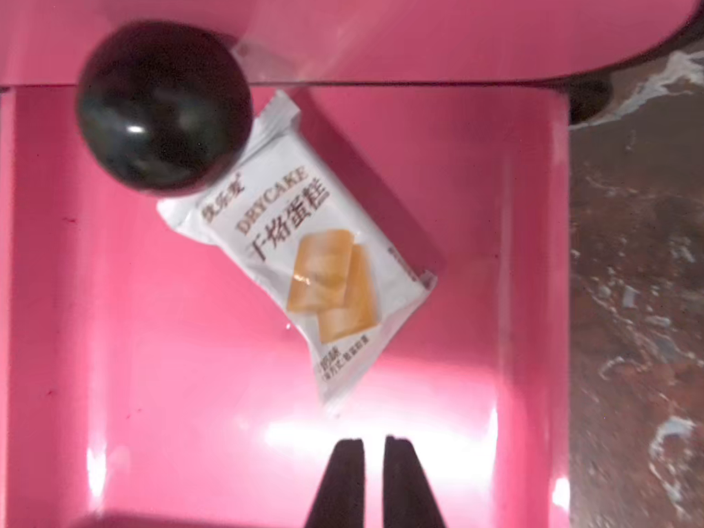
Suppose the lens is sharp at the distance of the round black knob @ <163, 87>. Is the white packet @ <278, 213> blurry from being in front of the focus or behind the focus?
behind the focus

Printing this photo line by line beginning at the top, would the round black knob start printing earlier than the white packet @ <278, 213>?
yes

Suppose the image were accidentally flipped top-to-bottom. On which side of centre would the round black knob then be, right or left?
left

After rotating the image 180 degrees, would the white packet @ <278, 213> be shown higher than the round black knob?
yes

